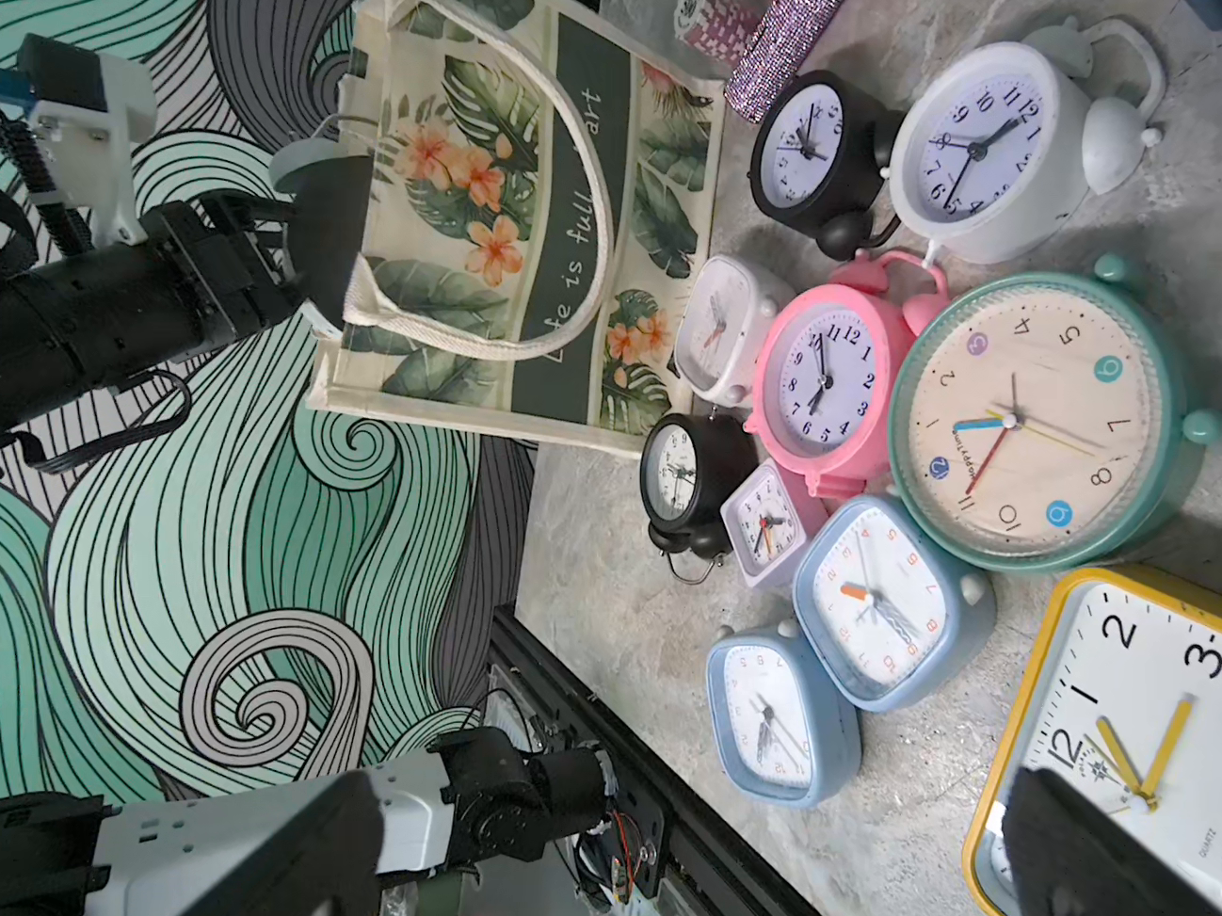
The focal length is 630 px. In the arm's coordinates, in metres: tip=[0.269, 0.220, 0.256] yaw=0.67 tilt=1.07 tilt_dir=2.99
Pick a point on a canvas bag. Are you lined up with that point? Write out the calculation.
Canvas bag: at (481, 181)
Where the gripper would land if lowered straight down: (1177, 692)
Error right in the picture ~ -0.278 m
Error up in the picture ~ 0.271 m
Picture right, in the arm's axes = (cos(yaw), sin(yaw)) = (cos(0.67), sin(0.67)) = (0.784, 0.621)
Picture up, in the arm's axes = (-sin(yaw), cos(yaw)) = (-0.621, 0.784)
Move = error right * picture right + error up * picture up = -0.278 * (0.784, 0.621) + 0.271 * (-0.621, 0.784) = (-0.386, 0.040) m
Goal = tip + move = (0.269, 0.220) + (-0.386, 0.040) = (-0.117, 0.260) m
Distance to move = sqrt((-0.386)**2 + 0.040**2) = 0.388 m
Lined up (within 0.02 m)? 0.388 >= 0.02, so no
